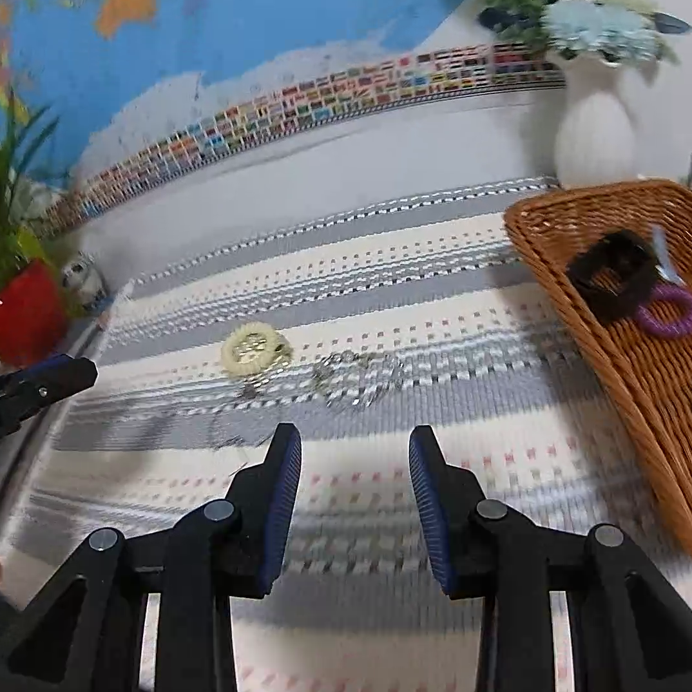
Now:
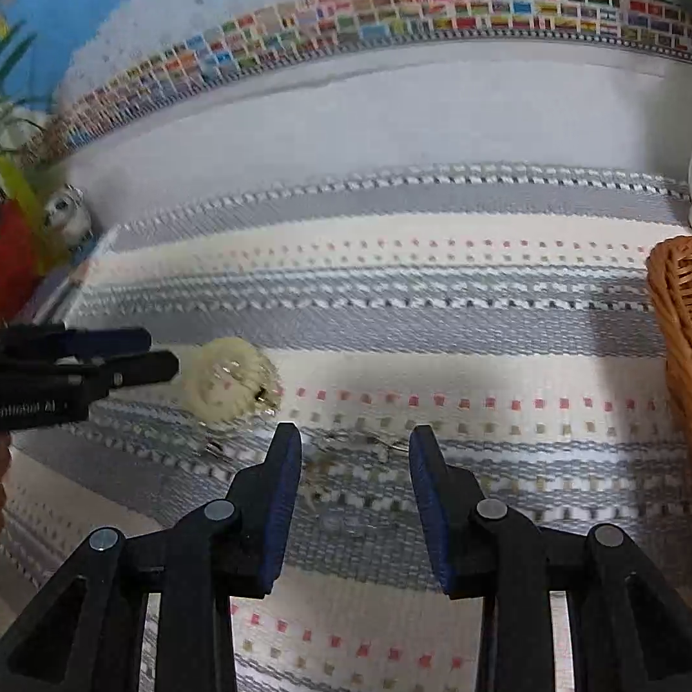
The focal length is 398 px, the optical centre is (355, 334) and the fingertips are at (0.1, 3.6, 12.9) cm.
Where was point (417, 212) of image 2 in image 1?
[366, 234]
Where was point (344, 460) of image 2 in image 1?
[341, 373]
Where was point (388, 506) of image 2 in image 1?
[375, 390]
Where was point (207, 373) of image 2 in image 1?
[238, 348]
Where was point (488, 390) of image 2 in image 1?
[426, 319]
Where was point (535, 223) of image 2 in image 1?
[448, 226]
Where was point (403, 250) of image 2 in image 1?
[360, 259]
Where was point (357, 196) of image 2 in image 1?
[322, 232]
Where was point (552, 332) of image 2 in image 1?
[465, 283]
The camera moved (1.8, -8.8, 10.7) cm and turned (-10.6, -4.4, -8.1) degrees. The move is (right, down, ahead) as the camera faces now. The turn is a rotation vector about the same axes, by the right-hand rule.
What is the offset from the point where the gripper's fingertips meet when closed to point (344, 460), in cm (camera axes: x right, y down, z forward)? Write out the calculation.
In image 1: (341, 373)
Lens distortion: small
Without the rotation = (341, 373) rotated by (10.6, 4.4, 8.1) degrees = (371, 299)
Disparity in y = 299 - 460 = -161 px
Pixels from centre = 299 - 334 = -35 px
Depth = (focal length * move down - pixels from centre * move ahead) / disparity = (398 * (-8.8) - (-35) * 10.7) / (-161) = (-3502.4 - (-374.5)) / (-161) = -3127.9 / (-161) = 19.4 cm
Right of the camera: about -0.5 cm
Down from the camera: about 6.4 cm
Offset = (right, down, depth) - fingertips = (-0.5, 6.4, 19.4) - (0.1, 3.6, 12.9) = (-0.6, 2.8, 6.5) cm
Between the fingers? no
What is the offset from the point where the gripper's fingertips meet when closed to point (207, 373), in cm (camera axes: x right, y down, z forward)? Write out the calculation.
In image 1: (238, 348)
Lens distortion: small
Without the rotation = (238, 348) rotated by (10.6, 4.4, 8.1) degrees = (274, 260)
Disparity in y = 260 - 373 = -113 px
Pixels from centre = 260 - 334 = -74 px
Depth = (focal length * move down - pixels from centre * move ahead) / disparity = (398 * (-8.8) - (-74) * 10.7) / (-113) = (-3502.4 - (-791.8)) / (-113) = -2710.6 / (-113) = 24.0 cm
Right of the camera: about -9.4 cm
Down from the camera: about 2.5 cm
Offset = (right, down, depth) - fingertips = (-9.4, 2.5, 24.0) - (0.1, 3.6, 12.9) = (-9.5, -1.1, 11.1) cm
Between the fingers? no
